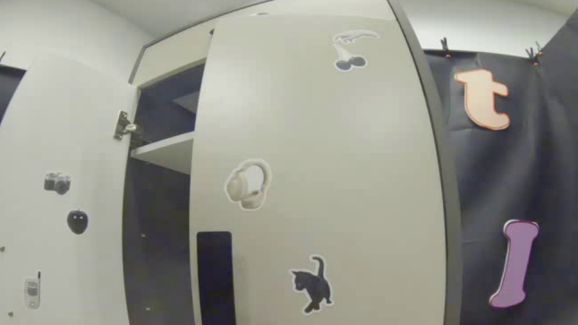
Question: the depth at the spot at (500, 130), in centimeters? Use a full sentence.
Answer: The distance between the lens and the spot at (500, 130) is 73.1 cm.

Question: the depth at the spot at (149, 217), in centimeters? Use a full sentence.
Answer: The distance between the lens and the spot at (149, 217) is 49.3 cm.

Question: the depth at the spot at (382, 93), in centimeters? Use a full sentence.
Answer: The distance between the lens and the spot at (382, 93) is 32.6 cm.

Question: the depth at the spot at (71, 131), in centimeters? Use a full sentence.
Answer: The distance between the lens and the spot at (71, 131) is 33.7 cm.

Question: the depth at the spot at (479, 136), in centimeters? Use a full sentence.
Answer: The distance between the lens and the spot at (479, 136) is 75.6 cm.

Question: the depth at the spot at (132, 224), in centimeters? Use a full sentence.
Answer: The distance between the lens and the spot at (132, 224) is 44.3 cm.

